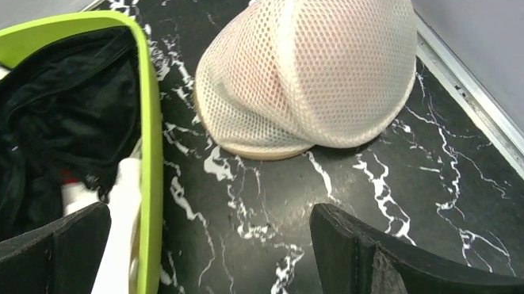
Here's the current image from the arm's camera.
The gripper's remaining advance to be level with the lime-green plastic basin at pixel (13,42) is 280 mm.
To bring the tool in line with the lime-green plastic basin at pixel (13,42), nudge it left.
